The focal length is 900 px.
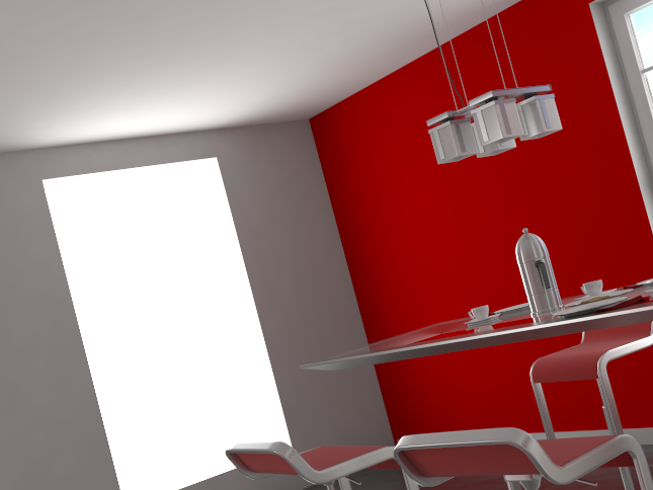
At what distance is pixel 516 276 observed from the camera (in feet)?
18.4

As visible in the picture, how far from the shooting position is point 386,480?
5802 millimetres

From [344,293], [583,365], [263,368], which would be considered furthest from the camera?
[344,293]

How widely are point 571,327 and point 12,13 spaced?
238 centimetres

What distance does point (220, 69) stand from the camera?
495 centimetres

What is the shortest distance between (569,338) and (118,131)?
9.99ft

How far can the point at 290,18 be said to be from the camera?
14.6 ft

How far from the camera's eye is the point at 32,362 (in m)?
5.23

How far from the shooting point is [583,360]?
3.72m

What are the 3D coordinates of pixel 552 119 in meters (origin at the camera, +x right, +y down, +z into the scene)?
(0.75, -0.41, 3.05)

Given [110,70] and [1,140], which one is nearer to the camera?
[110,70]

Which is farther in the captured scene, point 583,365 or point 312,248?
point 312,248

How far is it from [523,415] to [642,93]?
2.10m

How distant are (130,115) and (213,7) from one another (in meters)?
1.57

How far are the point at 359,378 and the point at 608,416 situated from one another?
2984 millimetres

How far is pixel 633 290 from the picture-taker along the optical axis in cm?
279

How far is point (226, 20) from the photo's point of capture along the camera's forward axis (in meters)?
4.21

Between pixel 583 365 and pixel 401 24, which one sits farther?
pixel 401 24

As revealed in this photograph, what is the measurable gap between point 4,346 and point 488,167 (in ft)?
10.2

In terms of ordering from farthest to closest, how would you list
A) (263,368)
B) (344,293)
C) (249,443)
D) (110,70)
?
1. (344,293)
2. (263,368)
3. (110,70)
4. (249,443)

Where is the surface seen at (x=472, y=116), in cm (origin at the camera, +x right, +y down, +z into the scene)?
(50, -44, 318)

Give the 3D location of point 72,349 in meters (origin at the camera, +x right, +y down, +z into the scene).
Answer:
(-1.56, 0.64, 5.40)

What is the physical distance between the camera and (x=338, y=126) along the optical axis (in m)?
6.65
